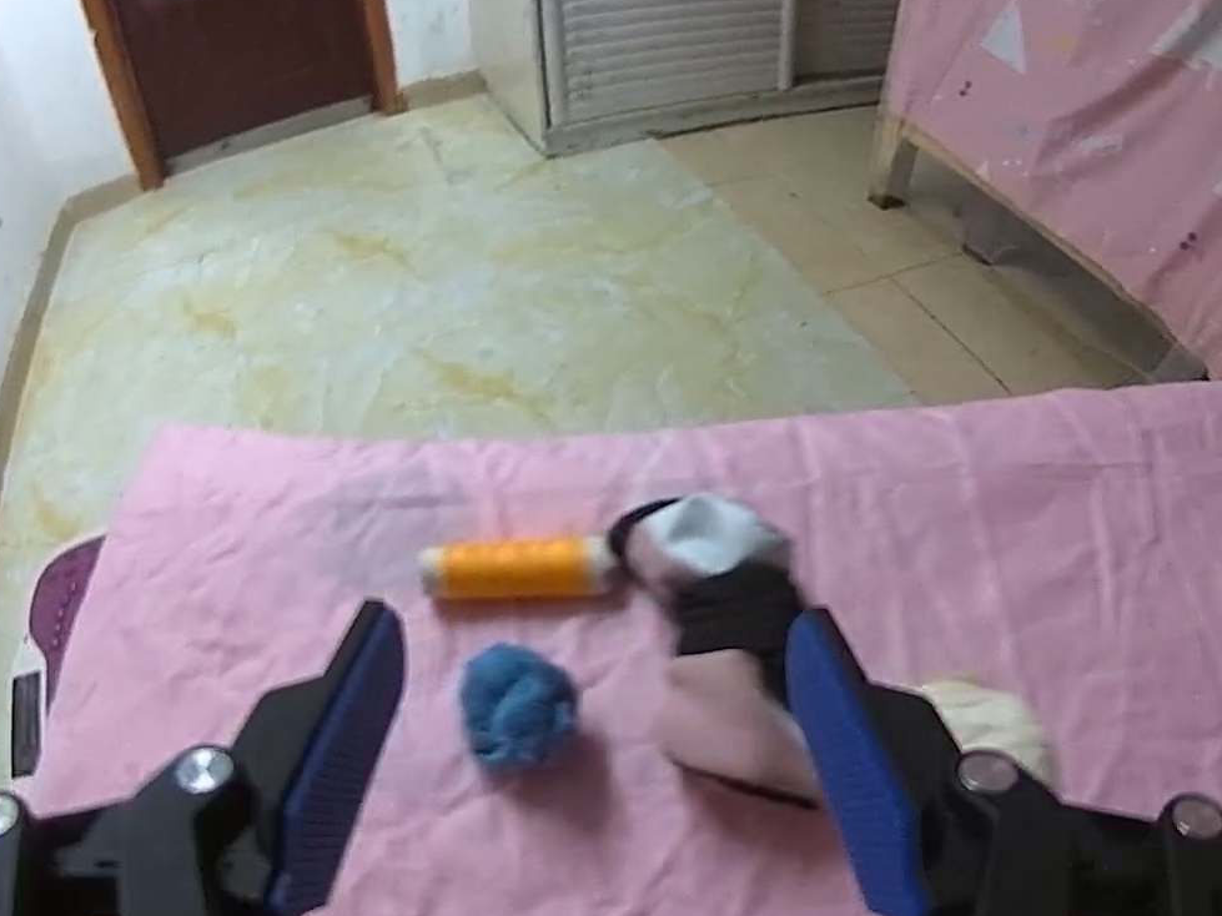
Which has fewer pixel columns between it and the image's left edge: the blue yarn ball or the cream wad? The blue yarn ball
For someone looking through this camera's viewfinder, is the cream wad on their left or right? Right
